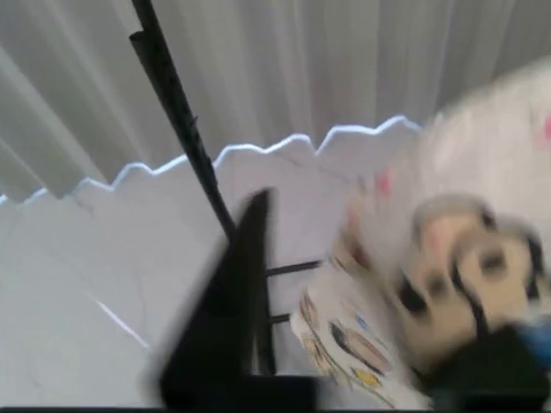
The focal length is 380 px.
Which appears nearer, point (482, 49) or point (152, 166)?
point (482, 49)

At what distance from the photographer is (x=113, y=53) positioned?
1.093m

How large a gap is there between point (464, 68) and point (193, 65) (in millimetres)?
874

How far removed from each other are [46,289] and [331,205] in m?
0.907

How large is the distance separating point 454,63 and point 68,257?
138.8 centimetres

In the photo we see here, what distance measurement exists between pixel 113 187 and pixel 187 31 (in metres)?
0.627

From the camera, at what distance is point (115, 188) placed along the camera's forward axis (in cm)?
137.2

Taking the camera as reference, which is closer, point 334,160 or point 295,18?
point 295,18

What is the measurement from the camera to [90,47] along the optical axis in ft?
3.502

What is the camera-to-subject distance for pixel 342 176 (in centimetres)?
127.1

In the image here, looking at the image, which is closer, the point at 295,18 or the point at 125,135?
the point at 295,18

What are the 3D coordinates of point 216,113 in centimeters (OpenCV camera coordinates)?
(-19.7, -31.5, 127.2)

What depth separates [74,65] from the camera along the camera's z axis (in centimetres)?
110.9

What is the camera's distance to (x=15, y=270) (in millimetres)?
1218

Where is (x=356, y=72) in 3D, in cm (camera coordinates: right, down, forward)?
(26.4, -43.5, 120.1)

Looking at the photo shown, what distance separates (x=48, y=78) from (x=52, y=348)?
0.761 m

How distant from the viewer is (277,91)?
1228 mm

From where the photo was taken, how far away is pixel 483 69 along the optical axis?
1186 mm

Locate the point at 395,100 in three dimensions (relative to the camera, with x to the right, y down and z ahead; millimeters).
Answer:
(425, -375, 1296)

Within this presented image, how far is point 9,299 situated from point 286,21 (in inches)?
45.67

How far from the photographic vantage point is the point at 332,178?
127.1 centimetres
